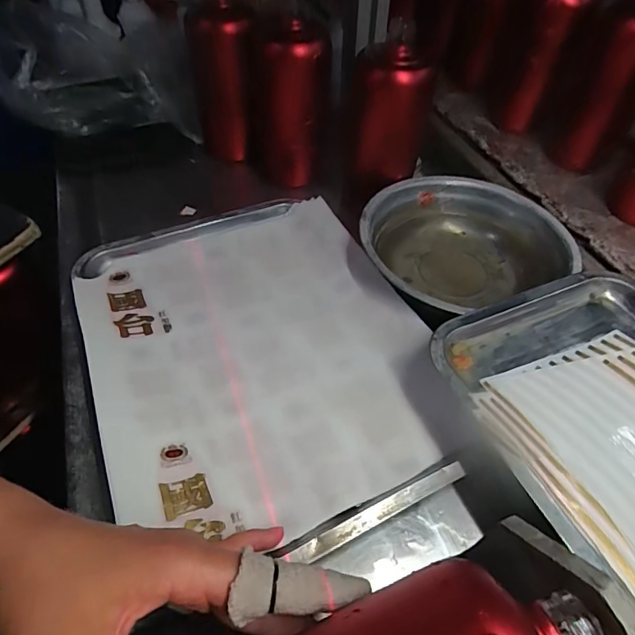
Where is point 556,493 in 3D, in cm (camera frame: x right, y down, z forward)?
(14.2, 10.5, 26.9)

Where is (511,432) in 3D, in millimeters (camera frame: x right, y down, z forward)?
(125, 74, 293)

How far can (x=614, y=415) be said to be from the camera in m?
0.317

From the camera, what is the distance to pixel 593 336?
368 mm

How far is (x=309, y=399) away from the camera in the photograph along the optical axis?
0.365 m

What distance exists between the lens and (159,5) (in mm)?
589

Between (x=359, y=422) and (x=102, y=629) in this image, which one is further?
(x=359, y=422)

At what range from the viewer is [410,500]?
11.90 inches

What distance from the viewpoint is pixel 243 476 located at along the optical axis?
318mm

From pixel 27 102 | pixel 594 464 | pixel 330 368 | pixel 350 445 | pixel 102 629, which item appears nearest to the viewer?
pixel 102 629

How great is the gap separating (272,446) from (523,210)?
0.341m

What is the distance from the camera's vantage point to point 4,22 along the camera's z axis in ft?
1.792

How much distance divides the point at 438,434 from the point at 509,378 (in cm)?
6.7

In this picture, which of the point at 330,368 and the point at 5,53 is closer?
the point at 330,368

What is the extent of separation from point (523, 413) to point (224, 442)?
0.214 meters

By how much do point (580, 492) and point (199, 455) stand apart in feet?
0.823

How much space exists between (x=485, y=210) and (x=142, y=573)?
452mm

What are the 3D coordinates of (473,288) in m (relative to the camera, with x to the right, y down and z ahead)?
(0.154, -0.029, 0.449)

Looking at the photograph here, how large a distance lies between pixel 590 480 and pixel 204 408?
0.268m

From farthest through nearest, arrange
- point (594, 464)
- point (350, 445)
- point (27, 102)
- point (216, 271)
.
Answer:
point (27, 102)
point (216, 271)
point (350, 445)
point (594, 464)

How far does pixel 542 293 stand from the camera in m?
0.377

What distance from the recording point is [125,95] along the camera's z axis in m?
0.553

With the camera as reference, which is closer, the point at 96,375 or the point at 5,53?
the point at 96,375
